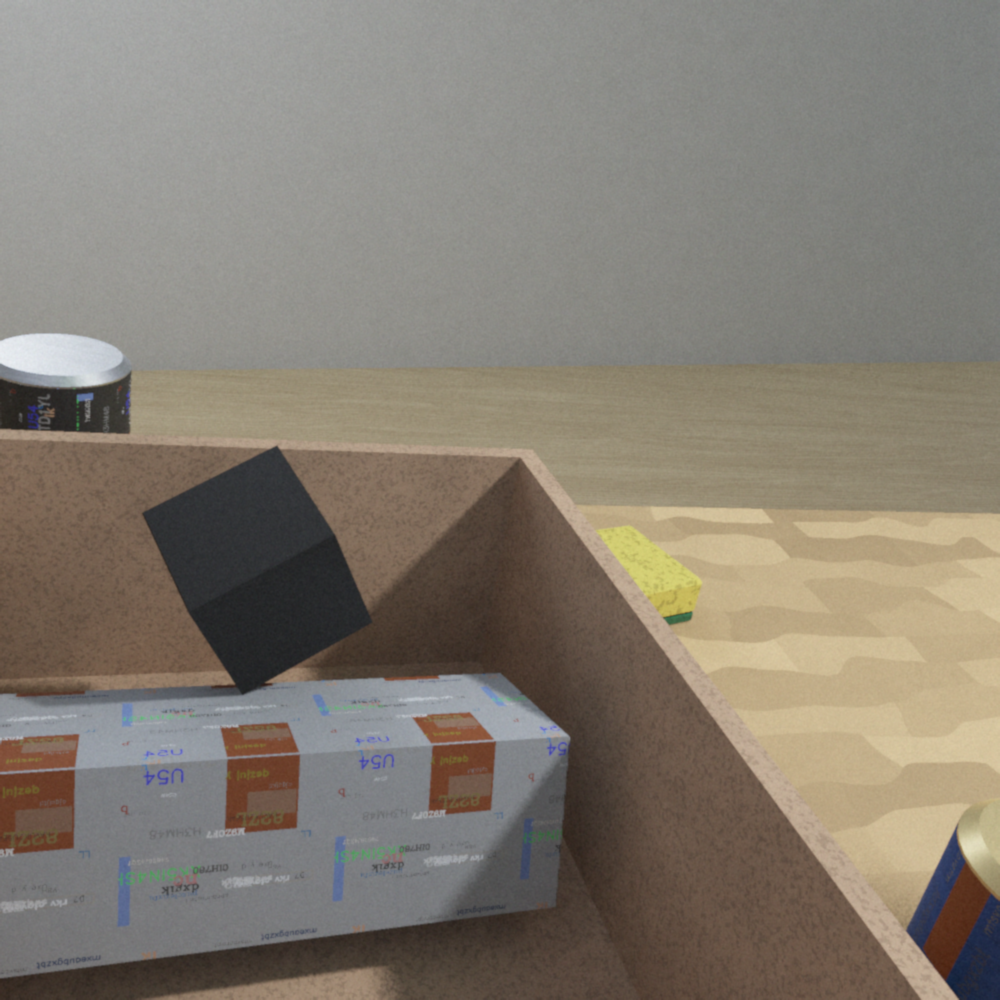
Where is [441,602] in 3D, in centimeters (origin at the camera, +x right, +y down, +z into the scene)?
(-2.9, 5.1, 50.4)

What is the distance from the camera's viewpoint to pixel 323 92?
2.517 metres

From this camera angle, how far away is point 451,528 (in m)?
0.486

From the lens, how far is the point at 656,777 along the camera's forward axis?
1.152ft

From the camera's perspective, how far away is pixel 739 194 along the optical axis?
130.08 inches

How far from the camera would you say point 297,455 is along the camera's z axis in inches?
17.51

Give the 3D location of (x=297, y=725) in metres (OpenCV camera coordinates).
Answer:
(-0.069, 0.076, 0.345)

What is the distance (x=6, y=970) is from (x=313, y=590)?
14.5 cm

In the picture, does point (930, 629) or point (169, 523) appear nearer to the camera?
point (169, 523)

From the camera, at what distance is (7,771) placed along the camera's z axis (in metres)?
0.294

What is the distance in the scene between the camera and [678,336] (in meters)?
3.458

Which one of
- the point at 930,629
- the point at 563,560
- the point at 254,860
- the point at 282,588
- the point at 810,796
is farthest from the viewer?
the point at 930,629

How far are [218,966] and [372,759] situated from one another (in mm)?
91

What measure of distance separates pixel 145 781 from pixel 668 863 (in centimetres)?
17.1

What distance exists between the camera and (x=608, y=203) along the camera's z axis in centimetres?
307.4

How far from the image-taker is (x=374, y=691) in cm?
38.5

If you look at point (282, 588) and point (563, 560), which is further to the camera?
point (563, 560)

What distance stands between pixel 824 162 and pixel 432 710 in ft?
11.367

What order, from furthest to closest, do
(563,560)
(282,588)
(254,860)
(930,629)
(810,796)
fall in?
(930,629), (810,796), (563,560), (282,588), (254,860)

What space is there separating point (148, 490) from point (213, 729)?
0.445 feet

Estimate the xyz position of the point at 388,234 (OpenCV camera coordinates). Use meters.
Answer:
(-0.304, -0.723, 2.774)

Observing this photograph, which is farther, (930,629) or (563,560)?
(930,629)

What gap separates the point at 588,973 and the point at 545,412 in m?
2.527
